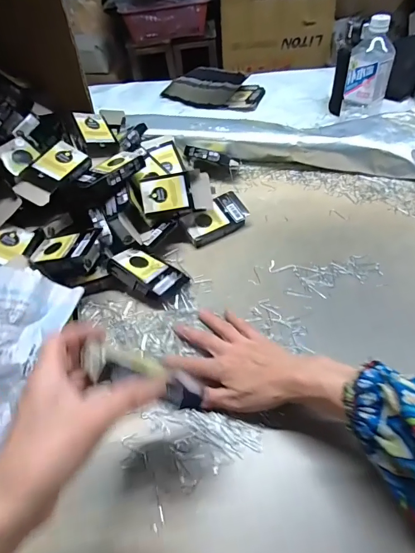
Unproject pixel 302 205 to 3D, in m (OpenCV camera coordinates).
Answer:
(0.156, -0.117, 0.630)

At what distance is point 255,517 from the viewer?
1.066ft

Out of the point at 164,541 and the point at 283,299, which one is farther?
the point at 283,299

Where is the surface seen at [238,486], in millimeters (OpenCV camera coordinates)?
(28, 187, 343)

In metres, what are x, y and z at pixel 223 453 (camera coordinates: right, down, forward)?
(0.015, 0.168, 0.364)

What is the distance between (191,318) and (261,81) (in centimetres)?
74.4

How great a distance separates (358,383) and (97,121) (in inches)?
20.48

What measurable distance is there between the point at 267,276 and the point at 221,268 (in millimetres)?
66

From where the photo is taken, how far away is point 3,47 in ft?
1.90

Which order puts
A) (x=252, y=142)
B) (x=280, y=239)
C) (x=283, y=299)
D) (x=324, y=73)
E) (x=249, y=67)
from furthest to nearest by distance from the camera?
(x=249, y=67), (x=324, y=73), (x=252, y=142), (x=280, y=239), (x=283, y=299)

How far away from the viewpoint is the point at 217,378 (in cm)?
39.1

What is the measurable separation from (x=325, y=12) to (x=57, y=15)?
1.87 m

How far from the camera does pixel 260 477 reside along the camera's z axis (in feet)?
1.13

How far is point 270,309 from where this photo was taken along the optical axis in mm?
479

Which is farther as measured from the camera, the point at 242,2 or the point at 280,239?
the point at 242,2

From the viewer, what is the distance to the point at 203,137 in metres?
0.71

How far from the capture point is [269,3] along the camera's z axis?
1.93 metres

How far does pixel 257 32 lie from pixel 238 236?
1.92 metres

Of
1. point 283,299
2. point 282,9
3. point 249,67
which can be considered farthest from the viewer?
point 249,67

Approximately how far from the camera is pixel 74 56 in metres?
0.56

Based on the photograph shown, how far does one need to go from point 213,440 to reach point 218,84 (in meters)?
0.78

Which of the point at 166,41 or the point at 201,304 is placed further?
the point at 166,41

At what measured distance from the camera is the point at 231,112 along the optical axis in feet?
2.93
